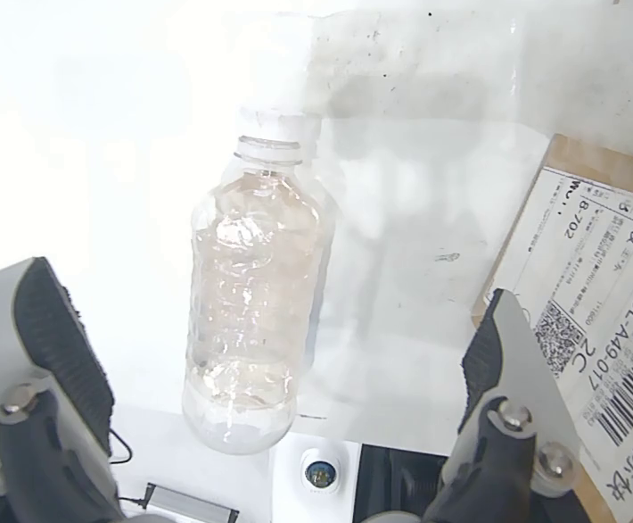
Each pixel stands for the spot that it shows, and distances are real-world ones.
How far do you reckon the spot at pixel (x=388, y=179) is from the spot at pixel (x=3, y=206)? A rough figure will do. About 23 centimeters
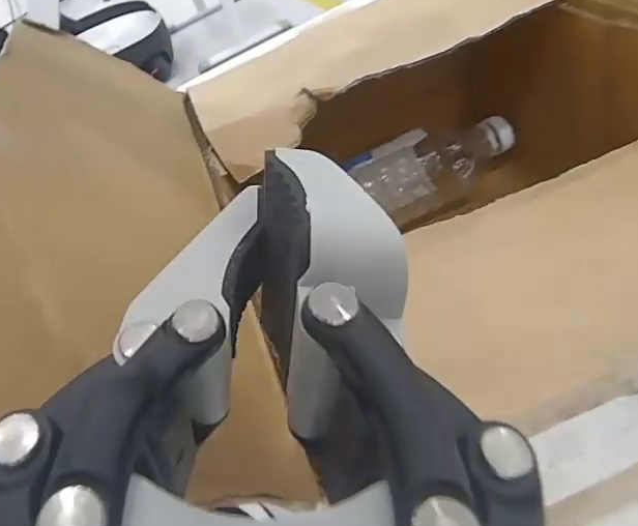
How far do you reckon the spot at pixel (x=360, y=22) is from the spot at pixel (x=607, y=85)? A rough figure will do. About 16 centimeters
